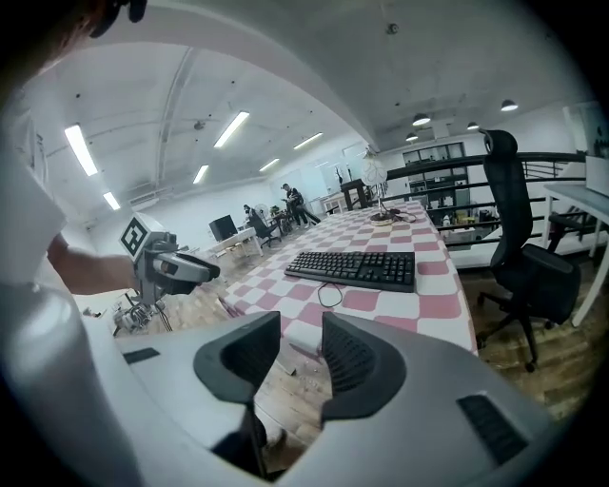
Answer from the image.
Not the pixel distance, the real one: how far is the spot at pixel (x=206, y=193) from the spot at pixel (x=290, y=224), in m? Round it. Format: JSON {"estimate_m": 3.6}
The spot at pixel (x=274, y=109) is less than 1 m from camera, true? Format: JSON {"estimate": false}
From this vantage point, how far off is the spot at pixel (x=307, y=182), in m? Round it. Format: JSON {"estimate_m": 5.8}
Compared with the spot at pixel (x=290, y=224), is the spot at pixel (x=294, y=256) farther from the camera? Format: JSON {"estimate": false}
